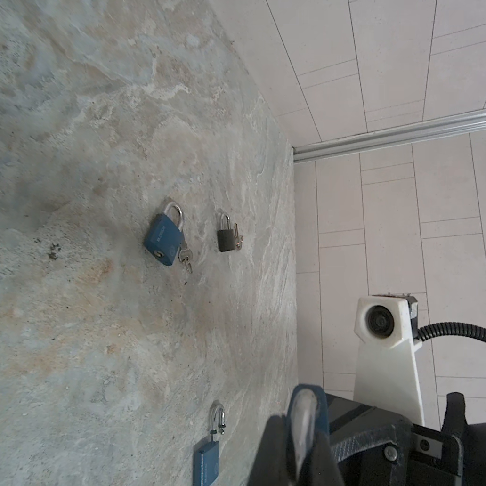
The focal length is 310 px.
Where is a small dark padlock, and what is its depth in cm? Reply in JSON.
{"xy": [228, 235], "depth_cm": 44.5}
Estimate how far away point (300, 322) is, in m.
0.823
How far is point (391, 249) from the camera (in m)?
0.784
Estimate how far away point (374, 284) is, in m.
0.783
